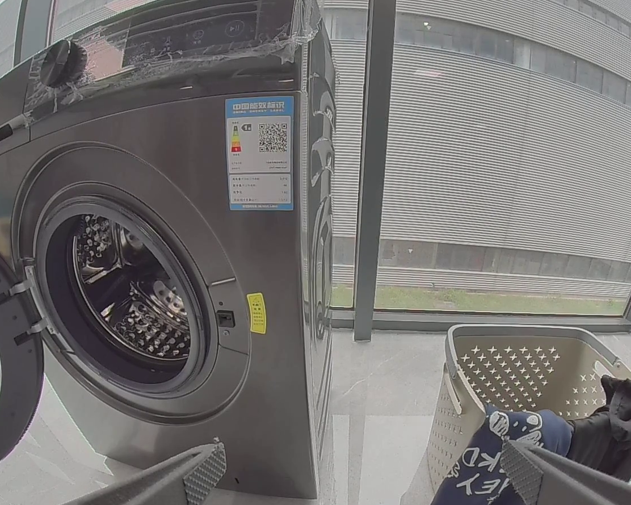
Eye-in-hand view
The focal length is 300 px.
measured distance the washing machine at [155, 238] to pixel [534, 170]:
122 centimetres
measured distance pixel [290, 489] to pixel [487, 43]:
143 centimetres
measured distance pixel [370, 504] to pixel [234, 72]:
76 centimetres
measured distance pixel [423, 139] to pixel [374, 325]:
72 centimetres
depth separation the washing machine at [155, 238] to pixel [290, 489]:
14 centimetres
